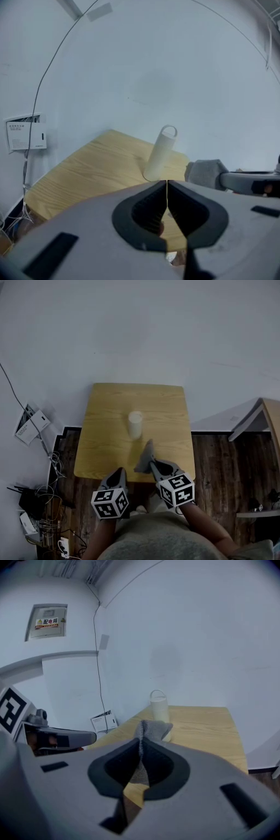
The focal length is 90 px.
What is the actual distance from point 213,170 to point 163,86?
59.5 centimetres

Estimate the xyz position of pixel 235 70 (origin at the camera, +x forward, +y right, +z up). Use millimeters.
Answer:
(413, 759, 588)

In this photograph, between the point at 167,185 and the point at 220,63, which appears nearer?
the point at 167,185

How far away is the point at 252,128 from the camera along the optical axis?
548mm

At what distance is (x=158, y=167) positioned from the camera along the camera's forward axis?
313 mm

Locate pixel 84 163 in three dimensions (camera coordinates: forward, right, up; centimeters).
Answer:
(31.5, -18.9, -8.1)

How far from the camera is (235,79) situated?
44.1cm

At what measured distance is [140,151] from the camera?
1.720ft

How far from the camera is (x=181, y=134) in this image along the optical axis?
65.6cm

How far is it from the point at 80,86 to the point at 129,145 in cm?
56.1

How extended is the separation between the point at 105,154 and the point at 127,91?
0.431 metres

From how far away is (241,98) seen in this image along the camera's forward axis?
1.575 ft

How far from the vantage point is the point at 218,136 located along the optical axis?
628mm

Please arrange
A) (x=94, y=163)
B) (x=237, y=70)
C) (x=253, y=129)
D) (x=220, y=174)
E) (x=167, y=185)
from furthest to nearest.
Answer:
1. (x=253, y=129)
2. (x=237, y=70)
3. (x=94, y=163)
4. (x=220, y=174)
5. (x=167, y=185)

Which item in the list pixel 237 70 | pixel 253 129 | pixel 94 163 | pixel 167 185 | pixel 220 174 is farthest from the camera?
pixel 253 129

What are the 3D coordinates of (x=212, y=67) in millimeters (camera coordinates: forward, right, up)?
(453, 516, 551)

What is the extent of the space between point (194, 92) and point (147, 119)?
0.396 m

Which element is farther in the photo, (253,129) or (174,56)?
(253,129)

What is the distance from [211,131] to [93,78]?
3.235 ft

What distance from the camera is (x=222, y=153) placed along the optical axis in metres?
0.676

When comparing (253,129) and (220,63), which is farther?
(253,129)

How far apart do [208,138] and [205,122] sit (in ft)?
0.495

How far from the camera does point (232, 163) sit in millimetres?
704
